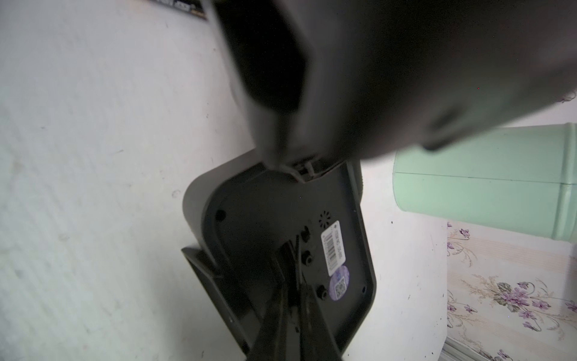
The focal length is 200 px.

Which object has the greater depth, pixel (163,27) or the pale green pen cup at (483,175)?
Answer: pale green pen cup at (483,175)
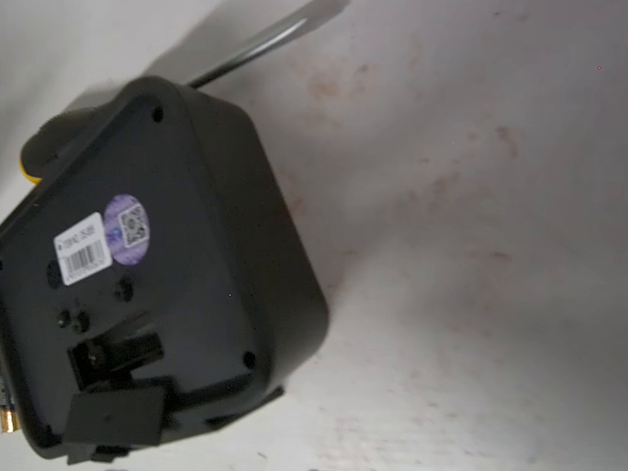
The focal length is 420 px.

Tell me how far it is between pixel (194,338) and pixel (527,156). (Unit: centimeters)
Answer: 10.1
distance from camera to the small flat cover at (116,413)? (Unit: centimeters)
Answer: 13.6
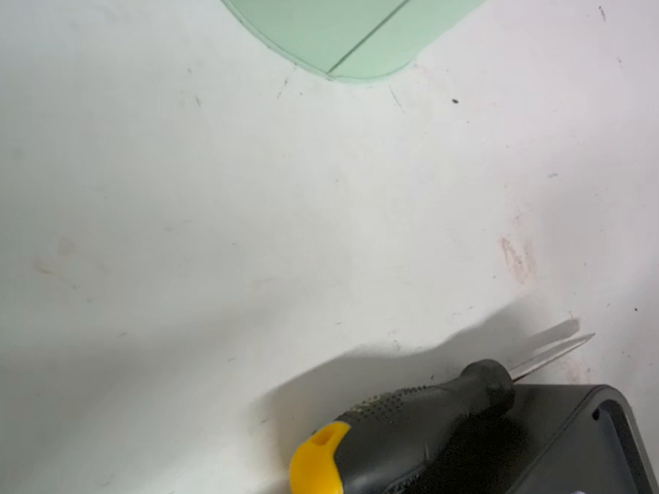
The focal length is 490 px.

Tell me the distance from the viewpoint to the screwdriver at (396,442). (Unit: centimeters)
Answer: 14.2
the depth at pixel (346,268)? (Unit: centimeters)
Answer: 16.9
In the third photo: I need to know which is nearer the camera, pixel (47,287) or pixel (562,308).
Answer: pixel (47,287)
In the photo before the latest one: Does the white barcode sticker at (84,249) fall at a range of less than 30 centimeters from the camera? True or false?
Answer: true
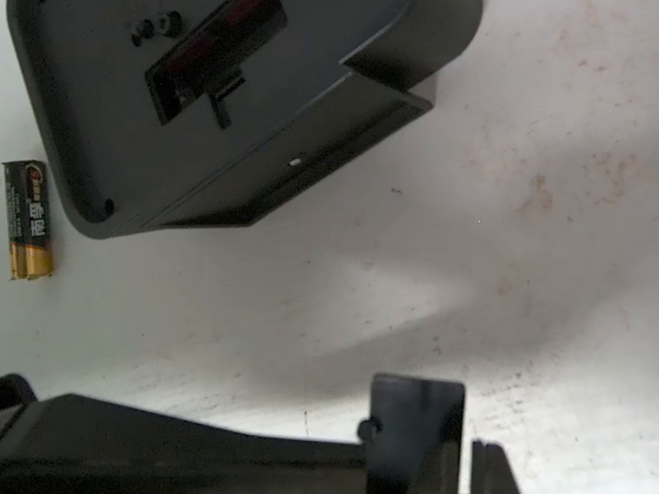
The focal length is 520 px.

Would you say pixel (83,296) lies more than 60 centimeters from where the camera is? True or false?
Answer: false
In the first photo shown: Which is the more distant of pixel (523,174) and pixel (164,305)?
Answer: pixel (523,174)
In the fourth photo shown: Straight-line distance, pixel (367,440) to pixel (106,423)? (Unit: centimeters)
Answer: 5.2
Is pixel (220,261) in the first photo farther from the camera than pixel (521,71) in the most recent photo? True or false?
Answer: false
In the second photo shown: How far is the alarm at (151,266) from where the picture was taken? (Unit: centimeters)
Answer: 13.0
